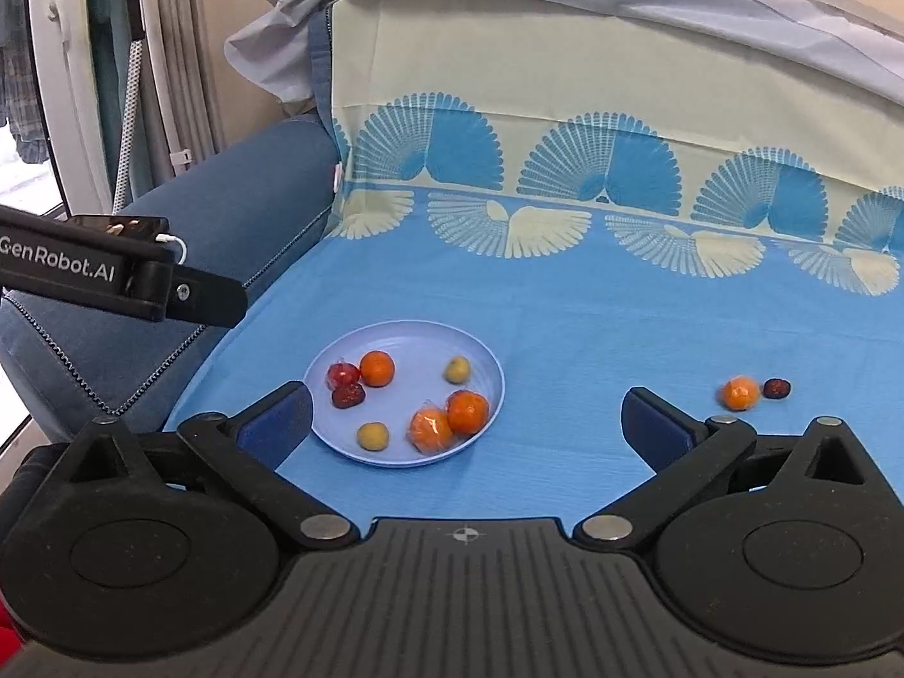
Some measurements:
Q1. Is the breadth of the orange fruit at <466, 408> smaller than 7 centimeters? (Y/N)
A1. Y.

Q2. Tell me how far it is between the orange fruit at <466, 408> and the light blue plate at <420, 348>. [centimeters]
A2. Approximately 13.7 centimeters.

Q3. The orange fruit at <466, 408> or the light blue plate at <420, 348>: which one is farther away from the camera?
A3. The light blue plate.

